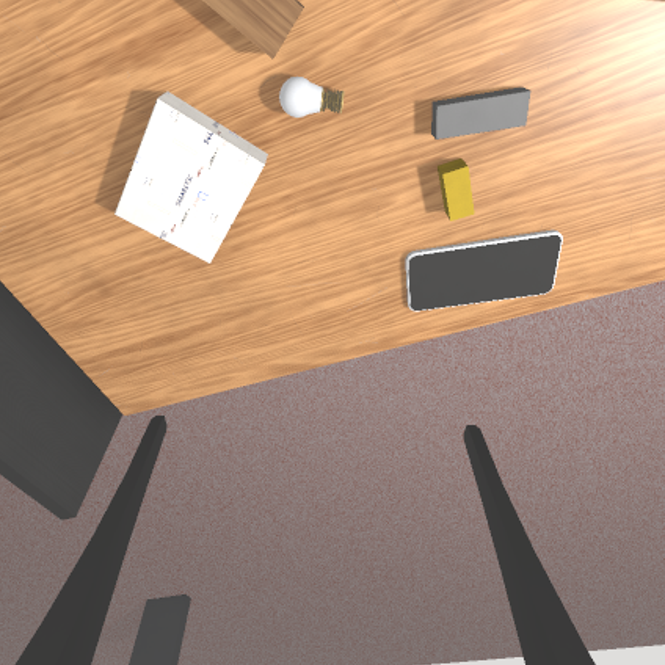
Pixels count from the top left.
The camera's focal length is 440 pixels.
the spot at pixel <513, 261> vs the box @ <188, 178> farther: the spot at pixel <513, 261>
spatial distance the phone @ <482, 270> to the bulb @ <308, 98>: 0.23 m
the bulb @ <308, 98> z distance from camera: 0.32 m
camera depth of the phone @ <482, 270>: 0.44 m
the box @ <188, 178> to the spot at pixel <568, 134> straight line: 0.32 m
the spot at pixel <323, 168> z distance from camera: 0.38 m
the spot at pixel <112, 39> or the spot at pixel <435, 541> in front: the spot at pixel <112, 39>
estimated depth of the spot at pixel <568, 134>: 0.37 m
